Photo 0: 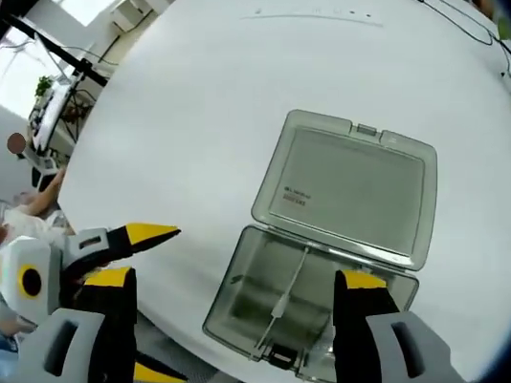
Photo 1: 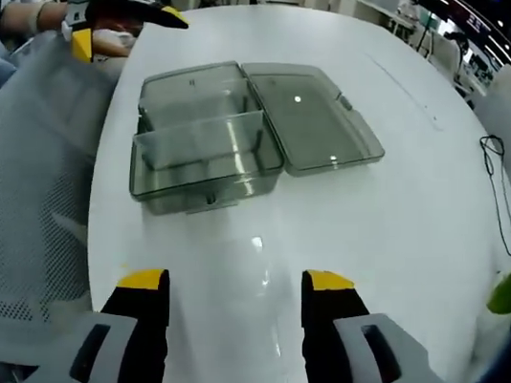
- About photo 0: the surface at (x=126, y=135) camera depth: 32.5 cm
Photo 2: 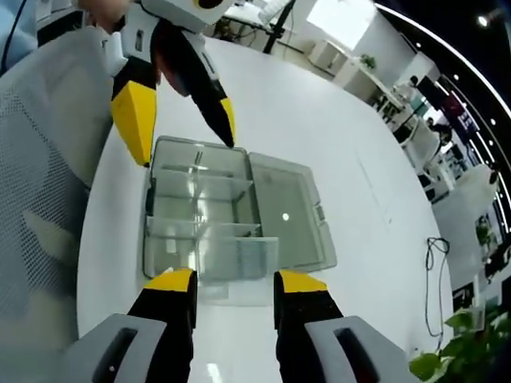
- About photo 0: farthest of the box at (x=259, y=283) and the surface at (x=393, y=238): the box at (x=259, y=283)
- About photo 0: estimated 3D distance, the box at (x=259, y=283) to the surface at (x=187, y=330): 11.9 cm
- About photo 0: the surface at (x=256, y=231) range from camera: 17.0 cm
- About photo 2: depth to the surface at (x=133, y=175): 22.0 cm
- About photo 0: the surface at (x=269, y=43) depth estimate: 26.6 cm
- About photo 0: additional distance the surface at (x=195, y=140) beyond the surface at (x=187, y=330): 6.0 cm
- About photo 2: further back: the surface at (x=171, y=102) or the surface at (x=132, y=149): the surface at (x=171, y=102)
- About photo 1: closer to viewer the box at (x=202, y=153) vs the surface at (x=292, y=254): the surface at (x=292, y=254)
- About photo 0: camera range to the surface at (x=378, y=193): 15.6 cm
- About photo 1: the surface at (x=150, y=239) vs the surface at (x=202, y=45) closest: the surface at (x=150, y=239)
